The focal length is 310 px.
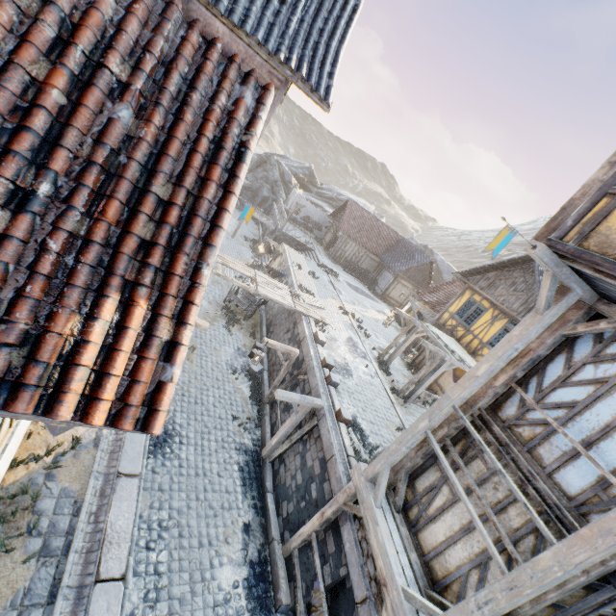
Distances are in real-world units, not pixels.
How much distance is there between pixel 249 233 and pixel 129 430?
112 ft

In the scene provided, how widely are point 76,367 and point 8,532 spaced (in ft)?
12.3

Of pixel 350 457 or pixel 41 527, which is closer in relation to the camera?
pixel 41 527

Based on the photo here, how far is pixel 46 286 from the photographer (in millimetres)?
2270

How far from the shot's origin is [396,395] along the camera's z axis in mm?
14523

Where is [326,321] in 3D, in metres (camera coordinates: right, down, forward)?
(0.99, 0.73, 16.19)

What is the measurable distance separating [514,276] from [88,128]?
18.4 meters

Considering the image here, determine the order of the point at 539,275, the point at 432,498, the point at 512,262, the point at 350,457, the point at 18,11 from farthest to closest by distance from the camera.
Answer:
the point at 512,262, the point at 539,275, the point at 350,457, the point at 432,498, the point at 18,11

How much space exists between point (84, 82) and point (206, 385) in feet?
38.1

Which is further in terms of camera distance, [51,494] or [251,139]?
[51,494]

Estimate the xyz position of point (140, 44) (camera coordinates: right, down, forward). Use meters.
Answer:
(-1.50, -2.35, 2.74)

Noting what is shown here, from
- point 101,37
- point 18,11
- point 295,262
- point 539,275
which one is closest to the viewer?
point 18,11

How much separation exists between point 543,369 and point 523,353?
437 mm

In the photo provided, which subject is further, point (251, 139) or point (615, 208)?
point (615, 208)

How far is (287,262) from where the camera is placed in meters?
22.1

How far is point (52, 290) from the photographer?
7.55 ft

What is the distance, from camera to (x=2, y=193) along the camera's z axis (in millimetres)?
2172

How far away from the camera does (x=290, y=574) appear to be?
7938 mm

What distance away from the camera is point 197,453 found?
33.1 feet

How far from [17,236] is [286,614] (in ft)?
31.6

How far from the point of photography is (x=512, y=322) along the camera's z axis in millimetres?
15289

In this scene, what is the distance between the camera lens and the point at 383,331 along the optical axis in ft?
72.4

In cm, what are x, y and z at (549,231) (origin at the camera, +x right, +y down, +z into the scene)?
(393, -125, 502)
